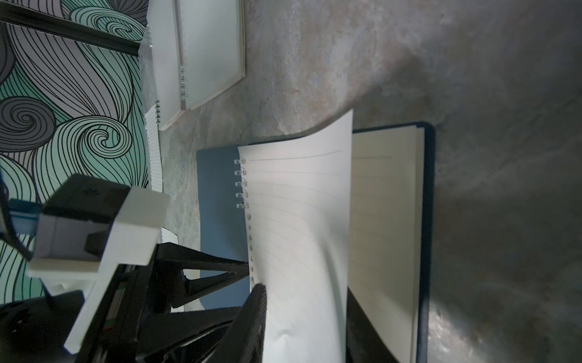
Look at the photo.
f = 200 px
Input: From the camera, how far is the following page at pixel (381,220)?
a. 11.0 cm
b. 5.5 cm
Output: a. 11.0 cm
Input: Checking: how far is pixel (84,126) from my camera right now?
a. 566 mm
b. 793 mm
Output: a. 566 mm
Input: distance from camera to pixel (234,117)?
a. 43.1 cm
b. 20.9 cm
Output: b. 20.9 cm
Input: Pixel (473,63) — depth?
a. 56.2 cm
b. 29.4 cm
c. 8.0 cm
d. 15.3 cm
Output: c. 8.0 cm
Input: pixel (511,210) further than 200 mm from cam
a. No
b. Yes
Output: a. No
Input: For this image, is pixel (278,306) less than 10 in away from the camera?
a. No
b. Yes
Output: b. Yes
